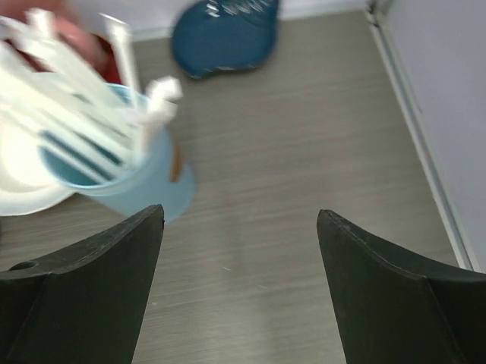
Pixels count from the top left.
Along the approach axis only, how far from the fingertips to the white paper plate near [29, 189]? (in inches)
about 6.0 in

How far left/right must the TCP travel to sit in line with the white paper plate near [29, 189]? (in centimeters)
left by 27.7 cm

